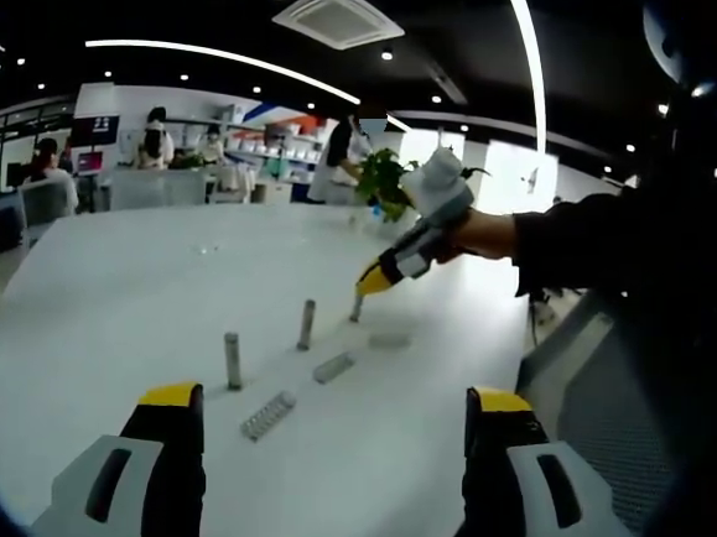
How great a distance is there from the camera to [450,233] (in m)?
0.28

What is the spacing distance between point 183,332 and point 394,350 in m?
0.25

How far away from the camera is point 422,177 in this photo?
0.27 metres

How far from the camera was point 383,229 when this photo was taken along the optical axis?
93.5cm

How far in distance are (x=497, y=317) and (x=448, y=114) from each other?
4863 mm

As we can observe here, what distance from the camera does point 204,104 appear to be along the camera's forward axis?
3321mm

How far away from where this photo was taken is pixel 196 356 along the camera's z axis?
216 mm

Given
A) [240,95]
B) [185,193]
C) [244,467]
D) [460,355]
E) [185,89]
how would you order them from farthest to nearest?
[240,95], [185,89], [185,193], [460,355], [244,467]

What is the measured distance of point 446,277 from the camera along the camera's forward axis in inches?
25.32

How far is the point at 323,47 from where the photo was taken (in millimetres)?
2625

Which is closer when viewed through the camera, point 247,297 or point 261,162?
point 247,297

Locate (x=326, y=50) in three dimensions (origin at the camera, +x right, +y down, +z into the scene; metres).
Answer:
(-0.386, -3.036, 2.684)

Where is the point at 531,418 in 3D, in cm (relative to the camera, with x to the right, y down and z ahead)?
(6.4, 5.4, 6.8)

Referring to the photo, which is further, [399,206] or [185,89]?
[185,89]

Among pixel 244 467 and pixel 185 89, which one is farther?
pixel 185 89

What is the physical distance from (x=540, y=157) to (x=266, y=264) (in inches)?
182.29

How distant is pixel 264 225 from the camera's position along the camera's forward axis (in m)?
0.80

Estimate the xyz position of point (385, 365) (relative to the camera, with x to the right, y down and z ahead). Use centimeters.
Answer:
(3.2, 10.9, 28.0)

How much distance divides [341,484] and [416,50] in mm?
3759

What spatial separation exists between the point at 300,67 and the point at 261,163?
1794mm

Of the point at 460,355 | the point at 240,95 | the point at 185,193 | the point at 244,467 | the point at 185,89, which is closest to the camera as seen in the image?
the point at 244,467

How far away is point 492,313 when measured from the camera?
47.9 cm

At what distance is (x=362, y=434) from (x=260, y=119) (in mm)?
5156
